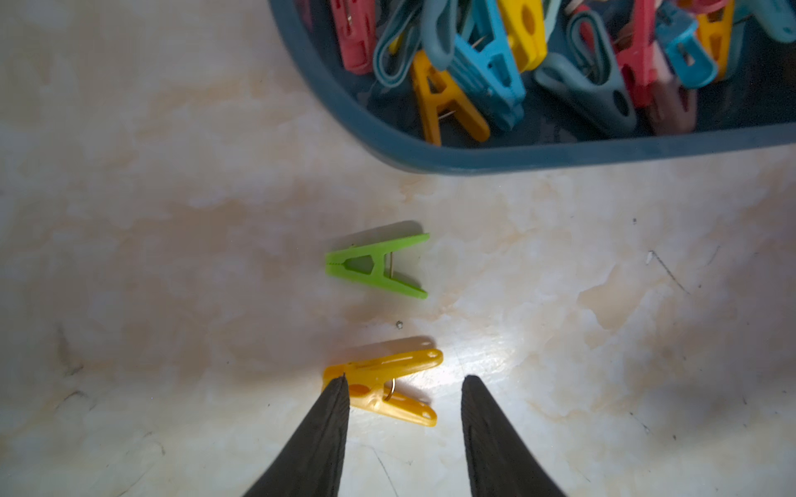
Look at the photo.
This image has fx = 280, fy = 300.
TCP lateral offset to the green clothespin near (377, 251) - 1.0 cm left
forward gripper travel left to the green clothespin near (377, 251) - 4.6 cm
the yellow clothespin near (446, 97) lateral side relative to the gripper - right
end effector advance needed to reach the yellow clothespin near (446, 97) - 7.6 cm
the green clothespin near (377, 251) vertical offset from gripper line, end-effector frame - 2.8 cm up
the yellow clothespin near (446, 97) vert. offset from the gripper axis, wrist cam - 8.5 cm up
